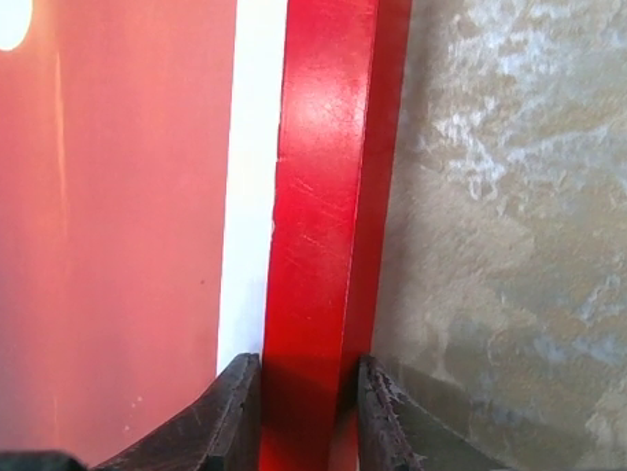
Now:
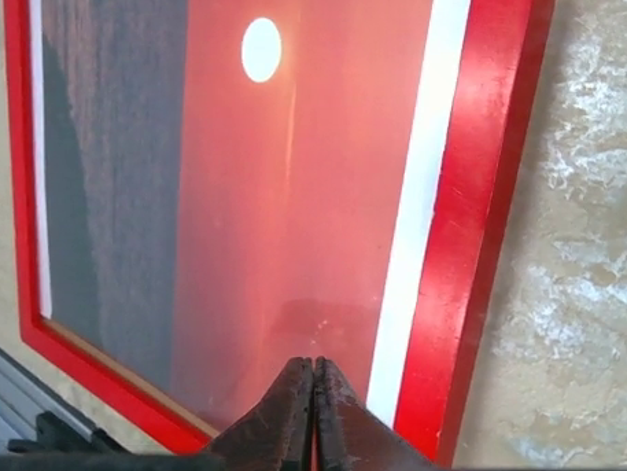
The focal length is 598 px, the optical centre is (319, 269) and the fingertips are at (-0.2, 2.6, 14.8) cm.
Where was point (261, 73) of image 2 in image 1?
[8, 37]
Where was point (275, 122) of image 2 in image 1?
[35, 110]
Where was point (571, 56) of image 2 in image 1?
out of view
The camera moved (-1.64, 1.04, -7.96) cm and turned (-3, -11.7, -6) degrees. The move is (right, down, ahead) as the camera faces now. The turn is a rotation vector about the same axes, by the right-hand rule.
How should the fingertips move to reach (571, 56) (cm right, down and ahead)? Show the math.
In image 1: out of view, so can't triangulate
Depth by eye ~ 18.9 cm
Right of the camera = (x - centre x) * depth / focal length = (571 - 319) * 18.9 / 598 = 8.0 cm
Down from the camera = (y - centre y) * depth / focal length = (56 - 269) * 18.9 / 598 = -6.7 cm
Offset = (right, down, depth) - fingertips = (8.0, -6.7, 18.9) - (-0.2, 2.6, 14.8) = (8.2, -9.3, 4.1) cm
Would closing now pinch that exact spot? no
